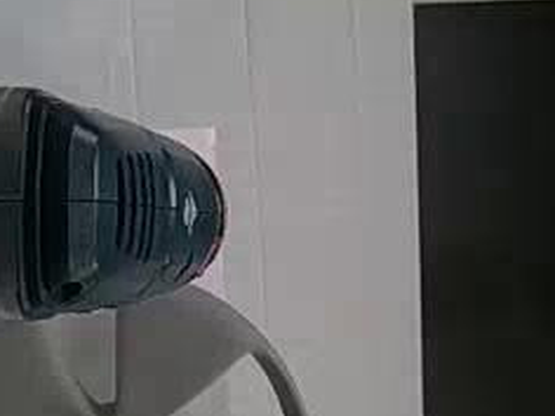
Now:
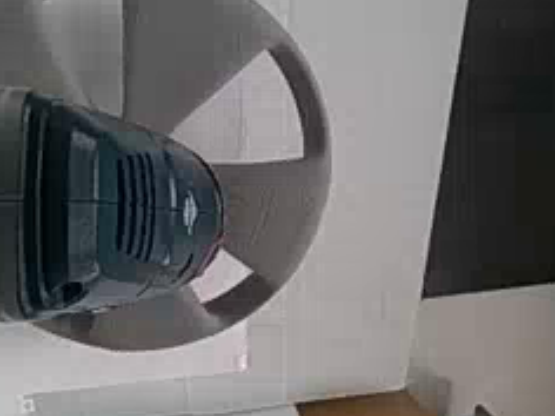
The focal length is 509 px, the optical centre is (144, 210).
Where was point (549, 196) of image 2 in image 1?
[533, 395]
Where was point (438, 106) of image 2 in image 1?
[409, 313]
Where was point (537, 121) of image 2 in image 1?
[503, 321]
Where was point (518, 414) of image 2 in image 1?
out of view
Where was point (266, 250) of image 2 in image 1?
out of view
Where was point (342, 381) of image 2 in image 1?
out of view
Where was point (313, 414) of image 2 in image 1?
out of view
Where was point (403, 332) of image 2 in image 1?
out of view
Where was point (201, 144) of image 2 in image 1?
[188, 415]
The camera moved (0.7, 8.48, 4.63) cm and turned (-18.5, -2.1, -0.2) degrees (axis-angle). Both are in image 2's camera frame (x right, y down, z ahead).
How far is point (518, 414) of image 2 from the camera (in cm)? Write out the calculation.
Match in image 1: out of view, so can't triangulate
Depth by eye ≈ 153.6 cm
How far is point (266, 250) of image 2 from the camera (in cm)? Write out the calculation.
Match in image 1: out of view, so can't triangulate
Depth by eye ≈ 36.0 cm
